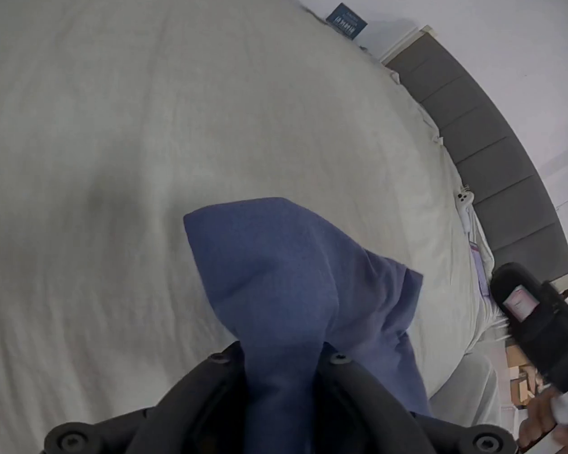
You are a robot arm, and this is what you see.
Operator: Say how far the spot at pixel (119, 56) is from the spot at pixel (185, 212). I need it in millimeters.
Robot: around 167mm
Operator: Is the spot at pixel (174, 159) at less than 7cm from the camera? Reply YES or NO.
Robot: NO
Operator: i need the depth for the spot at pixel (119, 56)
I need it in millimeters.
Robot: around 164mm
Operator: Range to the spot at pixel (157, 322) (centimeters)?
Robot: around 12.4cm
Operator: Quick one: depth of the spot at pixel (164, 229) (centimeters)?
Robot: around 14.8cm
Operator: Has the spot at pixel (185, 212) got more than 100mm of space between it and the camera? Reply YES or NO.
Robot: YES
